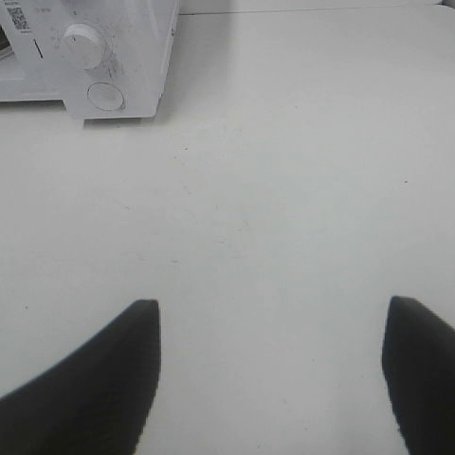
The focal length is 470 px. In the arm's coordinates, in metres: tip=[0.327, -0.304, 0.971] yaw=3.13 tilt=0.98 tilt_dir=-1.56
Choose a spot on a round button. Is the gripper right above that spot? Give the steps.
Round button: at (104, 95)
Spot straight below the gripper: below the image
Offset right in the image ≈ -0.170 m
Offset up in the image ≈ 0.337 m
Image right, in the arm's axes = (cos(yaw), sin(yaw)) = (cos(3.13), sin(3.13)) = (-1.000, 0.012)
Image up, in the arm's axes = (-sin(yaw), cos(yaw)) = (-0.012, -1.000)
Move = offset right * image right + offset up * image up = -0.170 * (-1.000, 0.012) + 0.337 * (-0.012, -1.000) = (0.166, -0.339) m
Target = tip + move = (0.327, -0.304) + (0.166, -0.339) = (0.493, -0.643) m
Distance to move = sqrt(0.166^2 + (-0.339)^2) = 0.377 m
Lined up (within 0.02 m)? 0.377 >= 0.02, so no
